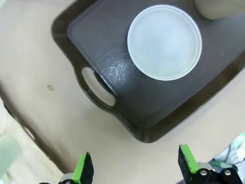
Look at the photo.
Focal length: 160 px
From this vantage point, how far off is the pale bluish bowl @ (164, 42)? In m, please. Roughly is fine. 0.26
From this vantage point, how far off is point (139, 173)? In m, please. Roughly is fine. 0.35
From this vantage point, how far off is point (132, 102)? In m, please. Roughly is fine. 0.30
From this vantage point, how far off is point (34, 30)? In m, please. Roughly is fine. 0.25
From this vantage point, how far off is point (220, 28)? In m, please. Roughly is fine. 0.29
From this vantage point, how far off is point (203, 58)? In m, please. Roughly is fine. 0.30
